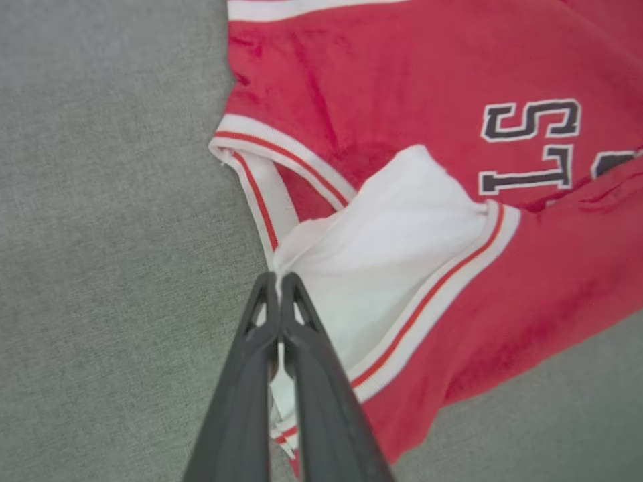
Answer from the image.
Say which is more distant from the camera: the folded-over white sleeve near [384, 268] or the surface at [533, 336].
the surface at [533, 336]
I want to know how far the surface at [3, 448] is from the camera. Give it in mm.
141 millimetres
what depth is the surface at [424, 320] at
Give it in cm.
16.8 centimetres
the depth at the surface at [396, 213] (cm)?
15.6 centimetres
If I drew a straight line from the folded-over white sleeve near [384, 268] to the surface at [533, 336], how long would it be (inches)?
3.7 inches
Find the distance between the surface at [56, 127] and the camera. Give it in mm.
157 millimetres
